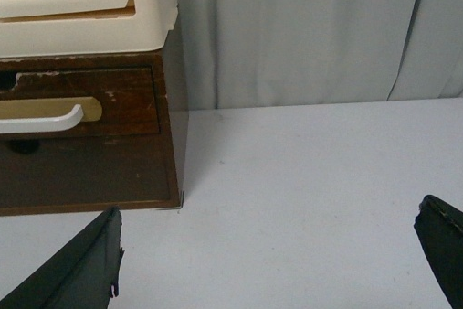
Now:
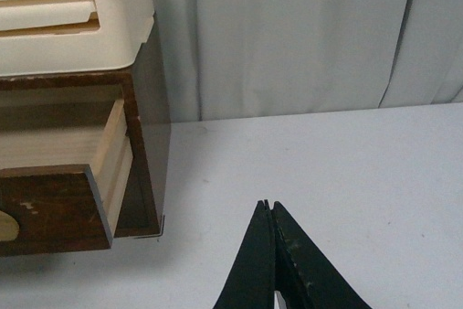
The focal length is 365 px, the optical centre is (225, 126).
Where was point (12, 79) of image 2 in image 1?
[56, 58]
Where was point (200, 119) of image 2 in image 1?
[216, 107]
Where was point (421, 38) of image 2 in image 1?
[429, 34]
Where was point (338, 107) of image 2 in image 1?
[348, 99]
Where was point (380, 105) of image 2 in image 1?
[388, 98]
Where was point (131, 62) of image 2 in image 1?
[161, 45]
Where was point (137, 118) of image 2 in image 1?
[164, 96]
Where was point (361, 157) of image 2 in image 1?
[368, 145]
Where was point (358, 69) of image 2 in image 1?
[368, 63]
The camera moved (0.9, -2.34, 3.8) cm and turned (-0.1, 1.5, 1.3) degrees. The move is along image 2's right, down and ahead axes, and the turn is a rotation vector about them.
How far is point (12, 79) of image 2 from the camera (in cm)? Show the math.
In image 1: (56, 58)
Lens distortion: small
With the camera's turn undone = (56, 58) rotated by (0.1, -1.5, -1.3) degrees = (43, 60)
Parallax in x = 43 − 12 = 31 px
Pixels from centre = 43 − 225 = -182 px
Depth = (focal length × move right − pixels from centre × move ahead) / parallax = (365 × 0.9 − (-182) × 3.8) / 31 = (328.5 − (-691.6)) / 31 = 1020.1 / 31 = 32.9 cm
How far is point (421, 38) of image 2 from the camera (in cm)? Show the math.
In image 1: (429, 34)
Lens distortion: small
With the camera's turn undone = (429, 34) rotated by (0.1, -1.5, -1.3) degrees = (415, 30)
Parallax in y = 30 − 38 = -8 px, too small to triangulate
Depth ≈ 60.2 cm
